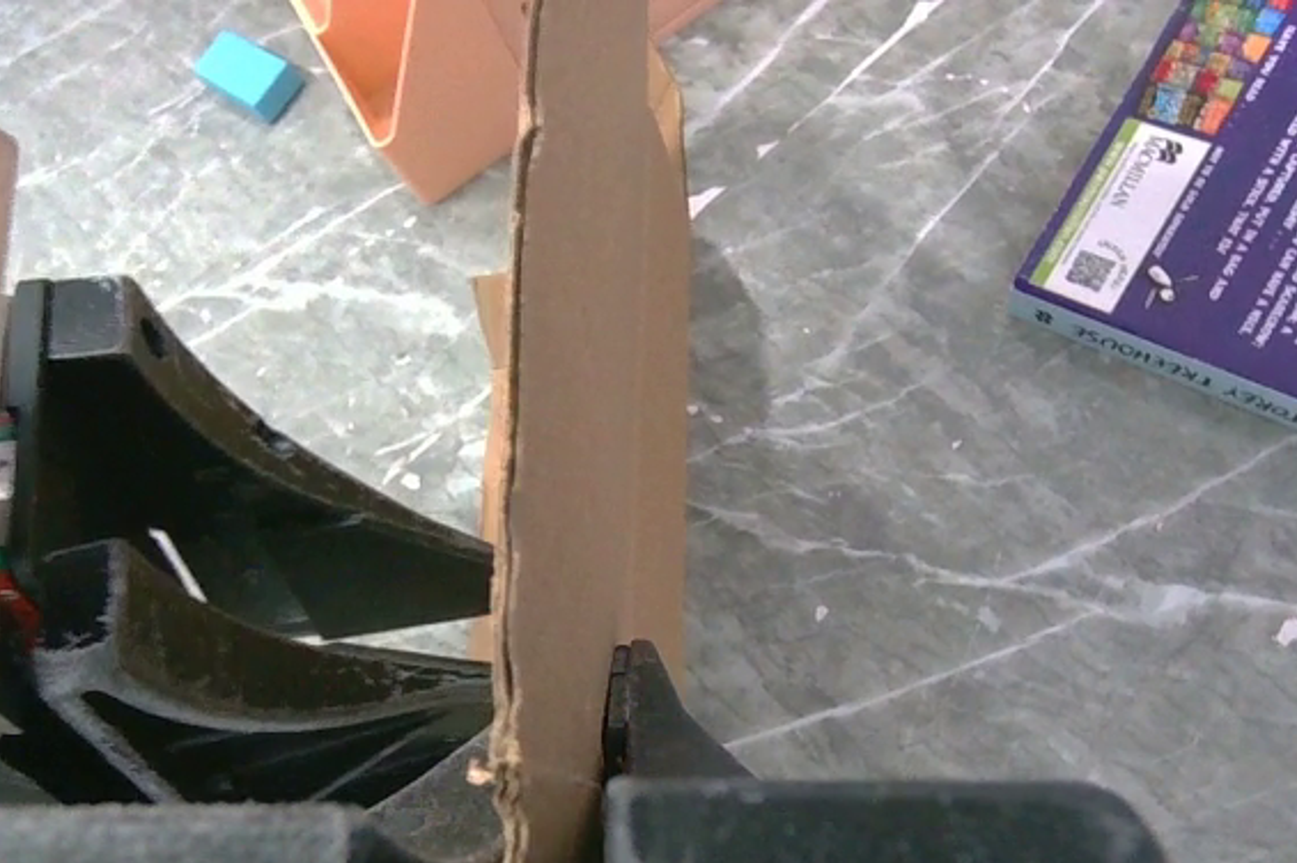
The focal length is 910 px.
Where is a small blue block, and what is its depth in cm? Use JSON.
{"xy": [255, 79], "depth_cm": 45.3}
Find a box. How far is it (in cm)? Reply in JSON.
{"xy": [1199, 253], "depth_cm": 28.7}
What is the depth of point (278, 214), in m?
0.441
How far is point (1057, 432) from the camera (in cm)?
30.4
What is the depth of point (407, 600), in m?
0.220
